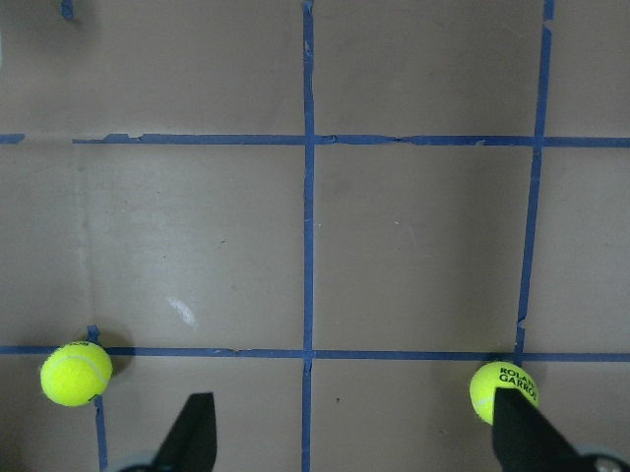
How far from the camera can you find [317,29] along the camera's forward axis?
1.498 feet

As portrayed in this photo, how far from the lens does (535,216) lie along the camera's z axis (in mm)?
487

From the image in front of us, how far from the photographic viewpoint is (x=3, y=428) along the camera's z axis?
542mm

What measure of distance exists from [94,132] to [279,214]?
8.33 inches

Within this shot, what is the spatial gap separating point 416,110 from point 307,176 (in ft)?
0.43

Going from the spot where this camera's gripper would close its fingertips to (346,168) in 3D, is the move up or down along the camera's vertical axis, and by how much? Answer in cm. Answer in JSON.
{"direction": "up", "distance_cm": 12.8}

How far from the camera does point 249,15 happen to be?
0.46 m

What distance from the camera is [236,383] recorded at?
0.53m

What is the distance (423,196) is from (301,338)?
0.685ft

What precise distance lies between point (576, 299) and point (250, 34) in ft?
1.48

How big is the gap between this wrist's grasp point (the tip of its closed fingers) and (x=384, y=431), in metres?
0.42

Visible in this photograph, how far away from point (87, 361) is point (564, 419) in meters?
0.54

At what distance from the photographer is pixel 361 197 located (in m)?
0.49

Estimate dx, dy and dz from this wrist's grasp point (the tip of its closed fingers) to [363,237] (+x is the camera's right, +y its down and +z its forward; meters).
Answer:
(0.036, -0.055, 0.334)

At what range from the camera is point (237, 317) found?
1.681 ft

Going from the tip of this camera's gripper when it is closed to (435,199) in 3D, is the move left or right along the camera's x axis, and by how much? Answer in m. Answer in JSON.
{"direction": "right", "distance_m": 0.111}

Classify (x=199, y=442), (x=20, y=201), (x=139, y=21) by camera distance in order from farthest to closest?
(x=20, y=201) → (x=139, y=21) → (x=199, y=442)

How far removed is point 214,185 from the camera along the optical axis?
48.6 cm

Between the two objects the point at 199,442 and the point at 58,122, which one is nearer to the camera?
the point at 199,442

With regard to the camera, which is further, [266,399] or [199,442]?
[266,399]

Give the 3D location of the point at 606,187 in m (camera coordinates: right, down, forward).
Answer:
(0.303, -0.048, 0.481)

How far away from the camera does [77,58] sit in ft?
1.52

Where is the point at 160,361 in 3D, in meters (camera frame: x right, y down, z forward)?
(-0.184, 0.148, 0.523)

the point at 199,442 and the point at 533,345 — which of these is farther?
the point at 533,345

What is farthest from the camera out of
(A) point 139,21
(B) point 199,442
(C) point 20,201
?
(C) point 20,201

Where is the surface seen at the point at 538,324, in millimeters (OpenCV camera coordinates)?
(244, 103, 509)

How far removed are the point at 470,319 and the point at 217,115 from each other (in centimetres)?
35.3
